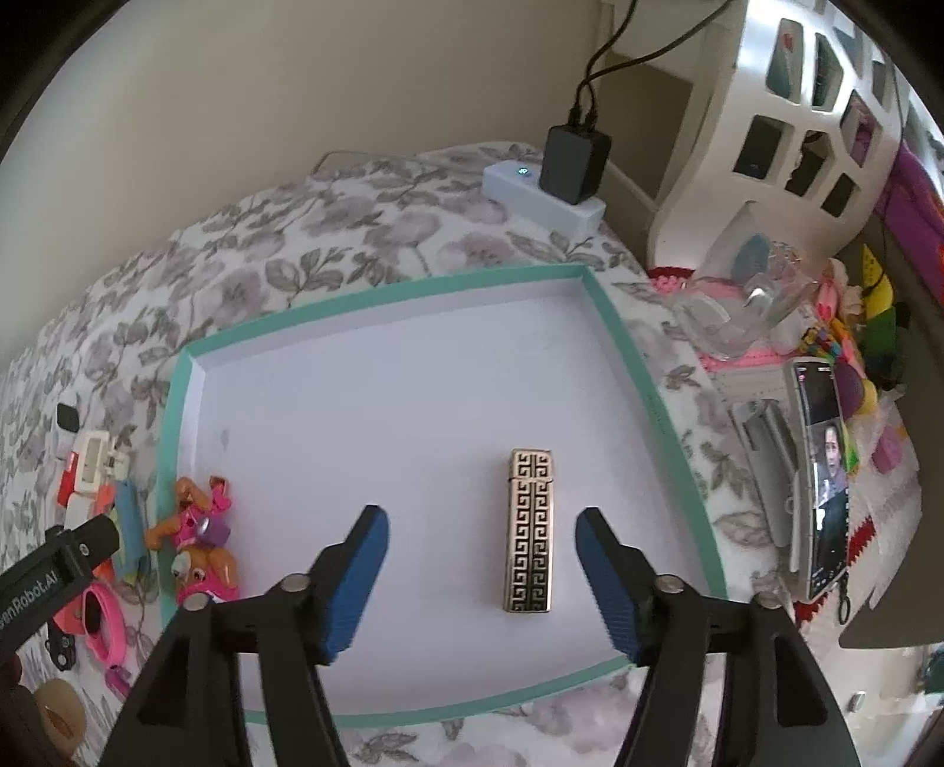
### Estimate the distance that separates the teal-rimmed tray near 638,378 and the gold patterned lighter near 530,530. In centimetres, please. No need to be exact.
About 11 centimetres, straight-line.

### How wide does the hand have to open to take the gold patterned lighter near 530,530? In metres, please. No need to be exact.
Around 0.02 metres across.

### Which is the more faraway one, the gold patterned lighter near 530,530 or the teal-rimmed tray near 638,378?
The teal-rimmed tray is further.

